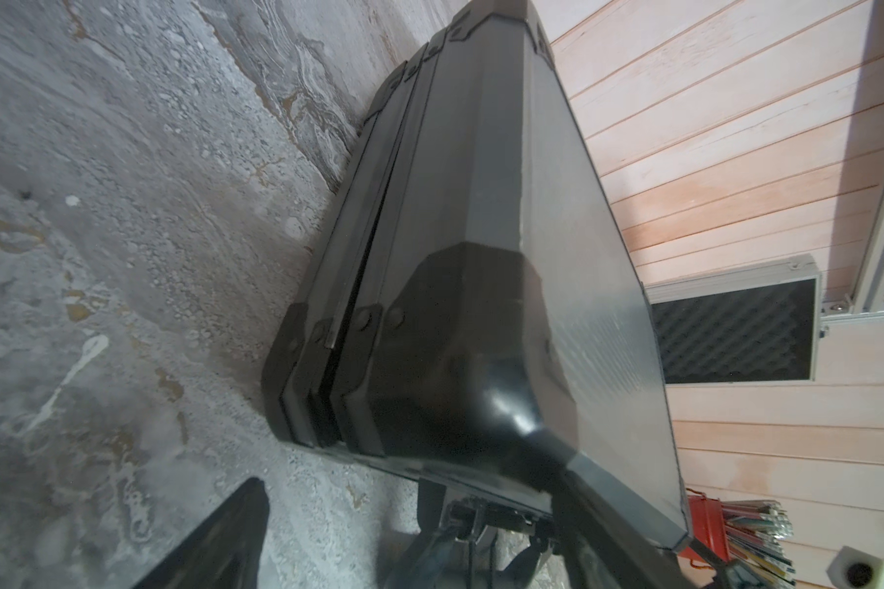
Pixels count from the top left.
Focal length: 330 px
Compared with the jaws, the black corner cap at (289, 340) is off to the left.
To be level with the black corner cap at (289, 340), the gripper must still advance 4 centimetres.
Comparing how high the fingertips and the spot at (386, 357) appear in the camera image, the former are lower.
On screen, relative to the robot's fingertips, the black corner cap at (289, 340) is higher.
